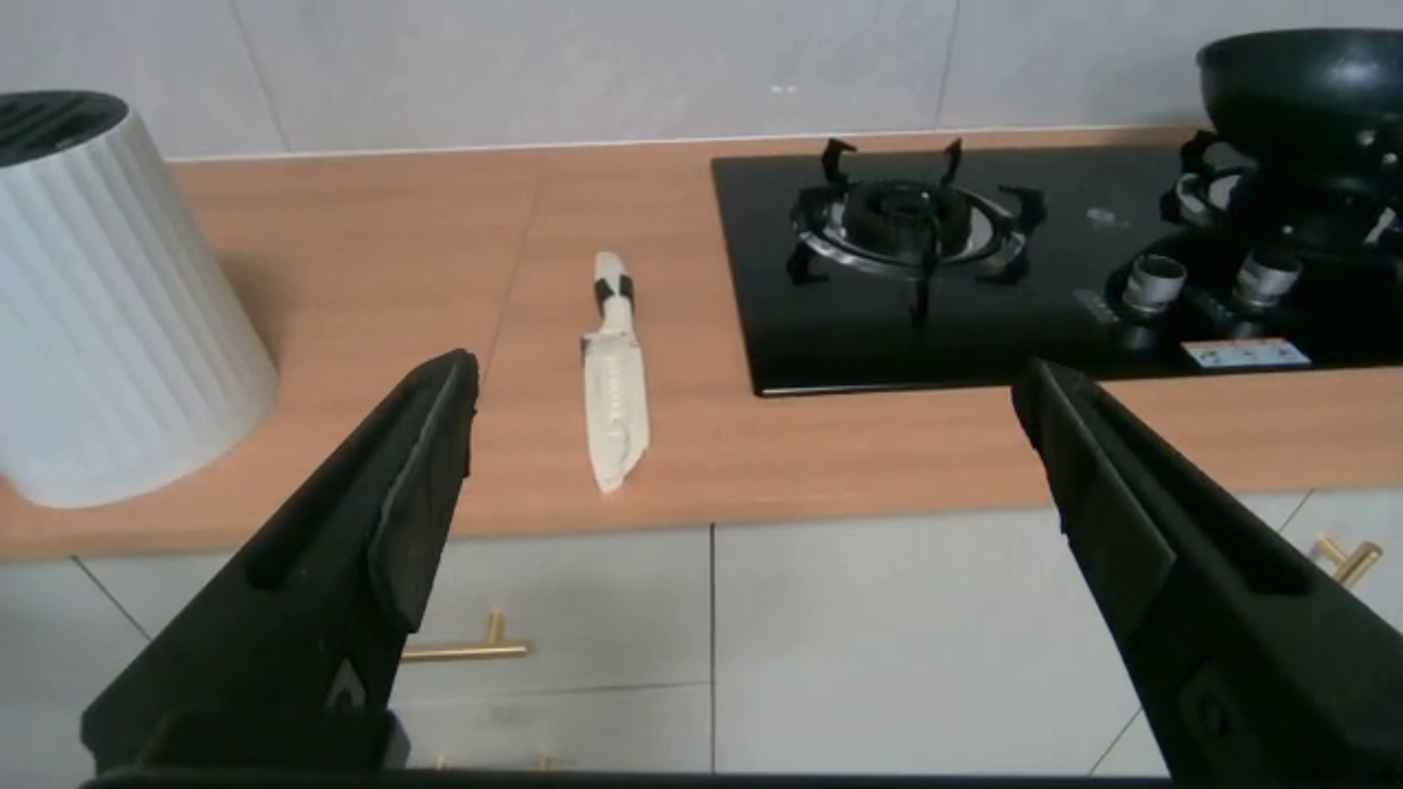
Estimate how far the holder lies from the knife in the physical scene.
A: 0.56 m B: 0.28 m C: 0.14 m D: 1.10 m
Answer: B
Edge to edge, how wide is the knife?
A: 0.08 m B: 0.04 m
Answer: B
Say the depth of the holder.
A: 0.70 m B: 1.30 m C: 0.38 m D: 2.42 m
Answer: C
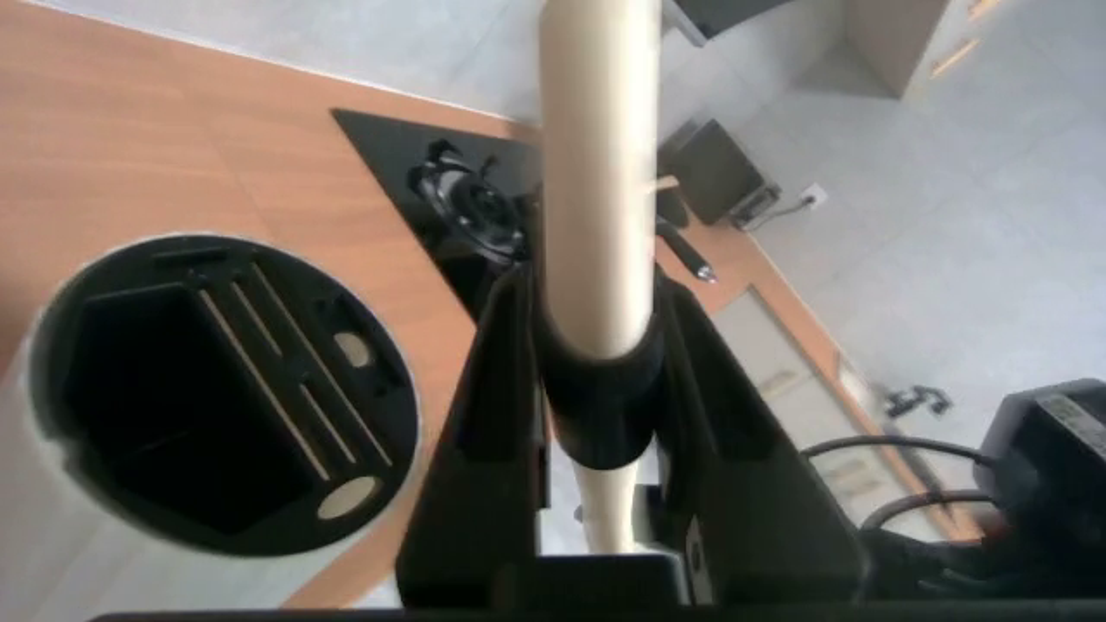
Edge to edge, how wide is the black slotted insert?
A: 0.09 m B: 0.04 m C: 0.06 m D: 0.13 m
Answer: D
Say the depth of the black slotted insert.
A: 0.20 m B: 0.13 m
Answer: A
